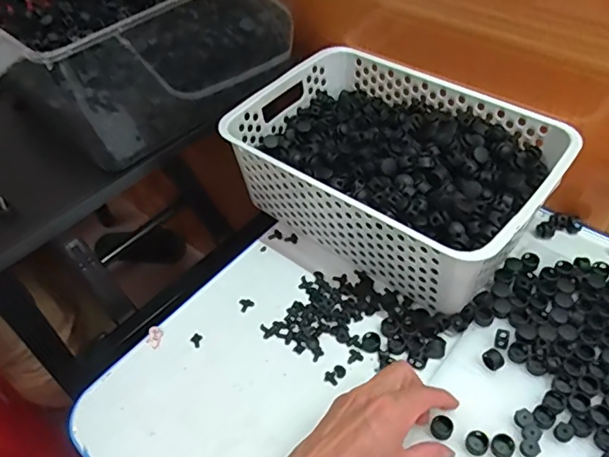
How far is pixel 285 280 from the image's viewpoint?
562 mm

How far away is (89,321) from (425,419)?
570 millimetres

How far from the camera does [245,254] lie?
23.39 inches

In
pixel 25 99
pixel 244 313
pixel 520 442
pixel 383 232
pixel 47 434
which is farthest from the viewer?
pixel 47 434

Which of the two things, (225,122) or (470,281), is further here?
(225,122)

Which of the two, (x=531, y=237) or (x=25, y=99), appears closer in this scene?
(x=531, y=237)

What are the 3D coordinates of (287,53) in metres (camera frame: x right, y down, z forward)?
(-0.019, -0.201, 0.632)

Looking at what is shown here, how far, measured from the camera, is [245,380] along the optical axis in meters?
0.493

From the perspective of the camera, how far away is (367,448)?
36.4cm

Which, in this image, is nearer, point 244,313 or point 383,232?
point 383,232

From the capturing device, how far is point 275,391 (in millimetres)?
483

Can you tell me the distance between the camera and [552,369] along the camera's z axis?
0.460 metres

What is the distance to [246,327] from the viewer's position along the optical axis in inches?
20.87

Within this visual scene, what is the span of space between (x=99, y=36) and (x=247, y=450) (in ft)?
1.166

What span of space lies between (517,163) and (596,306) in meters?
0.149

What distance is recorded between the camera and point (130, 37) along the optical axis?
56.9cm

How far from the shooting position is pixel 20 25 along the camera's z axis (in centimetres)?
64.4

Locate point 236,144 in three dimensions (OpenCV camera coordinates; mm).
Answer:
(-69, -84, 555)

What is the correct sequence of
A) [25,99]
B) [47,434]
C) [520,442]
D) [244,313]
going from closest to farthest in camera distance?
1. [520,442]
2. [244,313]
3. [25,99]
4. [47,434]

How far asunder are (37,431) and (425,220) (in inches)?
34.75

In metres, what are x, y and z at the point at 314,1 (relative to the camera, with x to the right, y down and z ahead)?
(0.012, -0.258, 0.627)

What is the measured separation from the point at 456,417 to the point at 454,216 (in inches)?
6.52

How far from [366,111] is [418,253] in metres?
0.222
